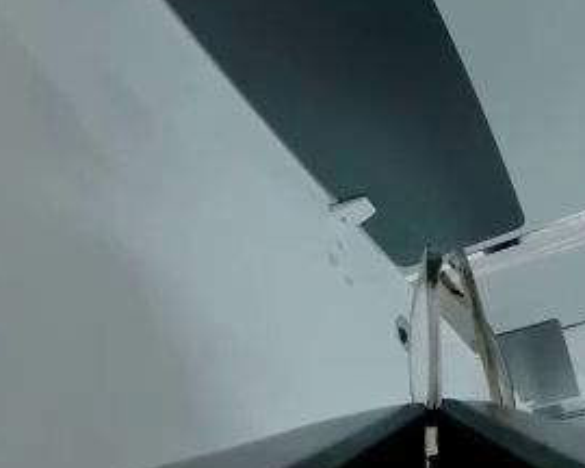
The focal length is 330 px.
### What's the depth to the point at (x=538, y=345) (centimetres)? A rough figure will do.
Approx. 65 cm

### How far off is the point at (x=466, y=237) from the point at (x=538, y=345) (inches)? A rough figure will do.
Approx. 19 in

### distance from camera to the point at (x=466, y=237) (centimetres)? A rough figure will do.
Approx. 47 cm

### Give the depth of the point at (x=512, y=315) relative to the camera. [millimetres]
Approx. 939 mm

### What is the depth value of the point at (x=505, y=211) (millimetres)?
Approx. 409 mm

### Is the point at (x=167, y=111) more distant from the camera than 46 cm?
No

